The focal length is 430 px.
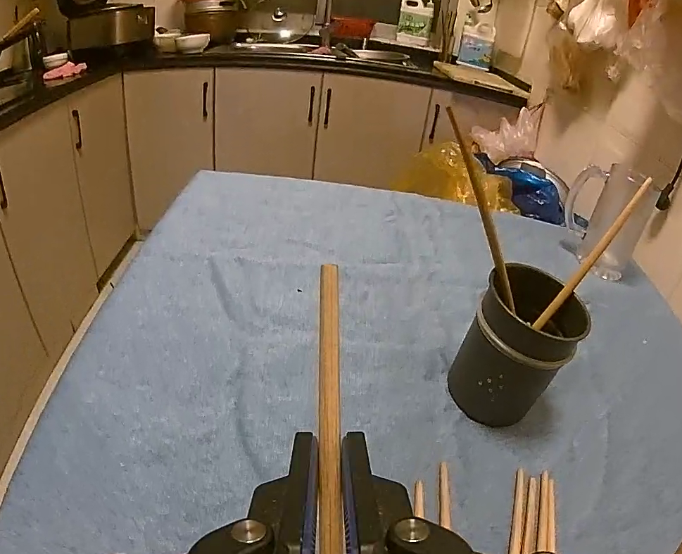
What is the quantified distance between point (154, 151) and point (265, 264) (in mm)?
1315

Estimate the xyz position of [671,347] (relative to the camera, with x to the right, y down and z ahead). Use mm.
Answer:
(427, 74, 433)

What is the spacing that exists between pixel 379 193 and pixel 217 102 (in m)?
1.044

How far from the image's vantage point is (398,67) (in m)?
1.358

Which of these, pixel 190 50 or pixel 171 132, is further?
pixel 171 132

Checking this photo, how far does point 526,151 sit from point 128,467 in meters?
1.319

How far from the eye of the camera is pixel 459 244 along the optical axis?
52.9 cm

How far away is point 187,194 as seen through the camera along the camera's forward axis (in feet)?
1.781

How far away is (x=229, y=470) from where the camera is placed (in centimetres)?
24.7

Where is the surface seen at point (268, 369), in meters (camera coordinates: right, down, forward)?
(-0.055, 0.070, 0.323)

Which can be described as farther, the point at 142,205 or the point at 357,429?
the point at 142,205

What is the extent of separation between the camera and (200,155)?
4.954ft

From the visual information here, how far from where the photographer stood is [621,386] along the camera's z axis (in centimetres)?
36.4

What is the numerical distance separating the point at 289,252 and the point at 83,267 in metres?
1.148

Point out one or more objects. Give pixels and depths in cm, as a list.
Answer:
- loose chopsticks (531, 512): 24.2 cm

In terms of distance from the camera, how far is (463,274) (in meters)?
0.475

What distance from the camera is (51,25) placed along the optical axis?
1210mm
